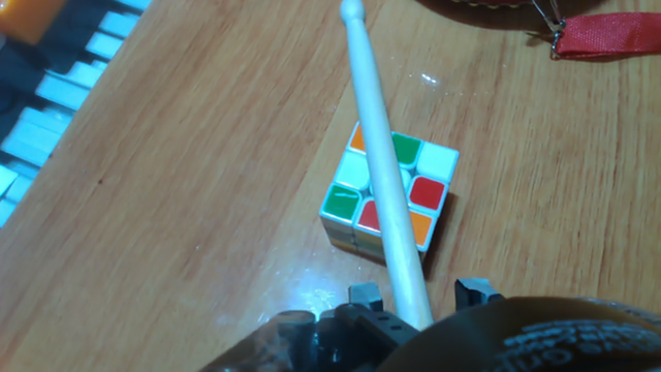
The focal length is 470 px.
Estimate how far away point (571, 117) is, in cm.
29.6
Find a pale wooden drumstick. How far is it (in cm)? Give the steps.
Pixel: (377, 134)
Opposite edges: (368, 167), (397, 161)
Span in pixels = √((397 - 368)² + (167 - 161)²) = 30 px
Physical span ≈ 1.4 cm
Depth = focal length × physical span / span in pixels = 470 × 1.4 / 30 = 21.9 cm
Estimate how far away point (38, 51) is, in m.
0.315
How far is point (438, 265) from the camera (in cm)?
27.0
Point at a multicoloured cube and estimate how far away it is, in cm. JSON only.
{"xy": [427, 193], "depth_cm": 22.6}
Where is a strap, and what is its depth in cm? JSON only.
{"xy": [609, 37], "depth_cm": 30.0}
